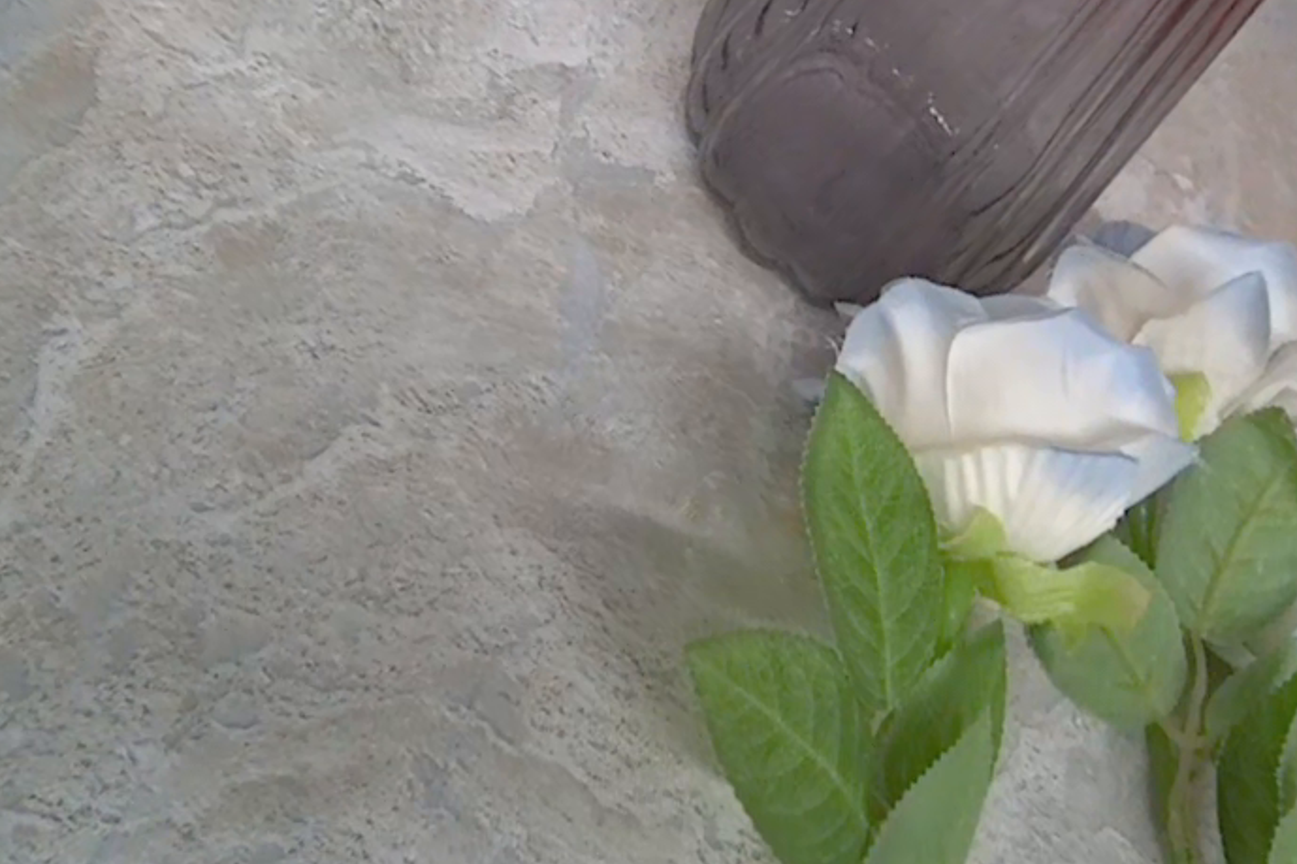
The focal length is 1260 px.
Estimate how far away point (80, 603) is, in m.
0.208
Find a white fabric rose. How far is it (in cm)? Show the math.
Pixel: (1036, 413)
Edges: (948, 288), (1105, 532)
Span in pixels = sqrt((1105 - 948)**2 + (532 - 288)**2) = 290 px
True span ~ 5.6 cm
Depth = focal length * true span / span in pixels = 1260 * 5.6 / 290 = 24.3 cm
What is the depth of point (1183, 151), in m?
0.405
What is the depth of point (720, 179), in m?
0.300
